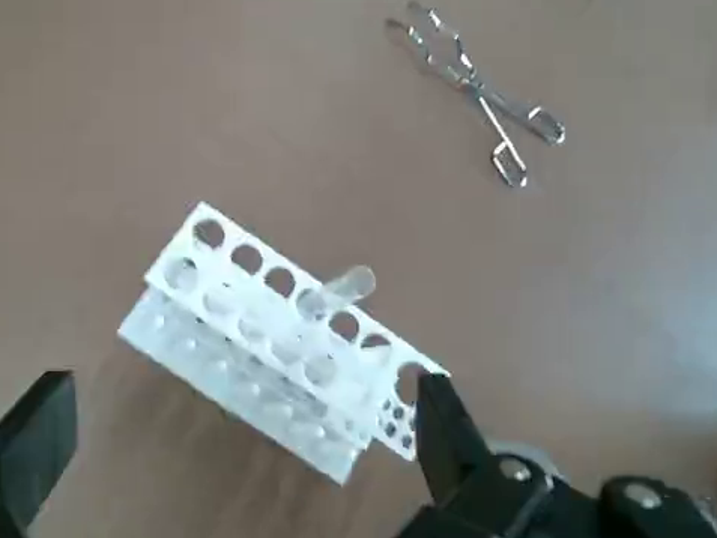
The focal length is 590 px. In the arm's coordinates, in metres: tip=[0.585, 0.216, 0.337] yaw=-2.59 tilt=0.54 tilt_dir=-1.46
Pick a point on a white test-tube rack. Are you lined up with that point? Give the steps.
White test-tube rack: at (274, 343)
Spot straight below the gripper: (175, 401)
Error right in the image ≈ 0.058 m
Error up in the image ≈ 0.036 m
Image right, in the arm's axes = (cos(yaw), sin(yaw)) = (cos(-2.59), sin(-2.59)) = (-0.852, -0.524)
Image up, in the arm's axes = (-sin(yaw), cos(yaw)) = (0.524, -0.852)
Move = error right × image right + error up × image up = 0.058 × (-0.852, -0.524) + 0.036 × (0.524, -0.852) = (-0.031, -0.061) m
Goal = tip + move = (0.585, 0.216) + (-0.031, -0.061) = (0.554, 0.155) m
Length of the move = √((-0.031)² + (-0.061)²) = 0.068 m
Lined up (within 0.02 m)? 0.068 ≥ 0.02, so no
